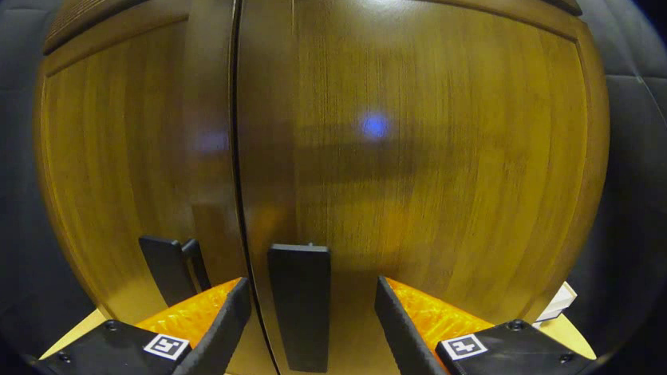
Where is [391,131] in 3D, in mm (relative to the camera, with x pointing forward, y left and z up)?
(124, -30, 32)

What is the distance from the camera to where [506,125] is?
118 mm

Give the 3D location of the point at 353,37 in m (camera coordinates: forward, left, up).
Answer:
(0.108, -0.011, 0.085)

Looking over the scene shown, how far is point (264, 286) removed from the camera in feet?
0.524

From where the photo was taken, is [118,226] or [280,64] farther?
[118,226]

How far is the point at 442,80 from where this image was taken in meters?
0.113

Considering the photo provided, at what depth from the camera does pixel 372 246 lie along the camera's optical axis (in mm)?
146

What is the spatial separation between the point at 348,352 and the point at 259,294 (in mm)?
110

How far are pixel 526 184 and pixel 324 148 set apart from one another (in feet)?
0.427

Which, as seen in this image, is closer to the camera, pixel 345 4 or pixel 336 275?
pixel 345 4

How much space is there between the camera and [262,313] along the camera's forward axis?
0.172 meters

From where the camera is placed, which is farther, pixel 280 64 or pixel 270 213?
pixel 270 213

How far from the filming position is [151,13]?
0.097 meters

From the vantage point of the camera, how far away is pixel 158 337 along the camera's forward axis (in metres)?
0.063

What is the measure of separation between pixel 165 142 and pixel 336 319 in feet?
0.600

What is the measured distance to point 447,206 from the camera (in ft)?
0.445

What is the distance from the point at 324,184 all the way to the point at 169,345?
0.369 feet

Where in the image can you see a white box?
(560,301)
